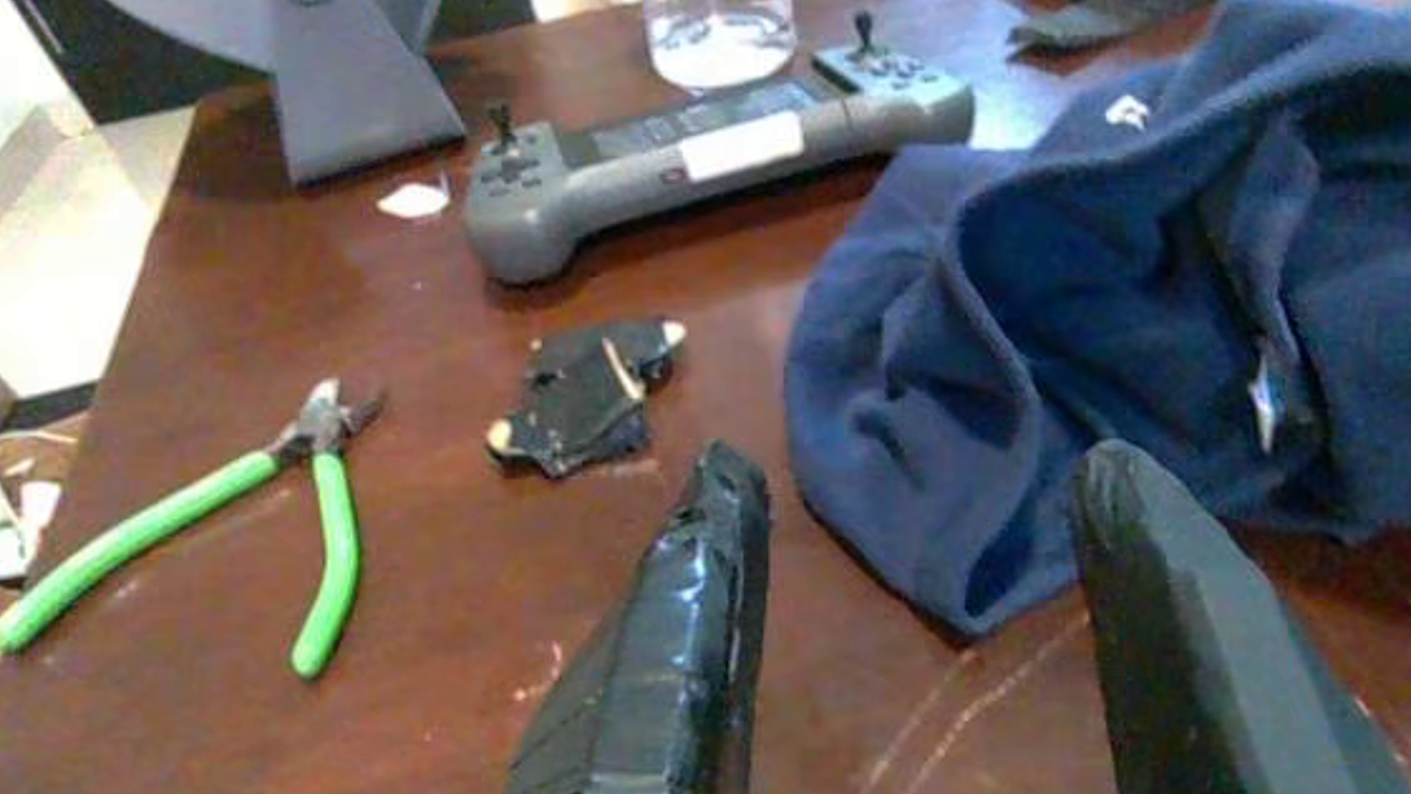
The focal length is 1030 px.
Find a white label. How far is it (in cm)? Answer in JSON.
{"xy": [767, 139], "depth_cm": 39.0}
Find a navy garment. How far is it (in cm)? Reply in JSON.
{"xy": [1349, 223], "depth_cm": 21.7}
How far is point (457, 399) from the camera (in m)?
0.34
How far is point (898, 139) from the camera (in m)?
0.40
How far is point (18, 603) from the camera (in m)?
0.28
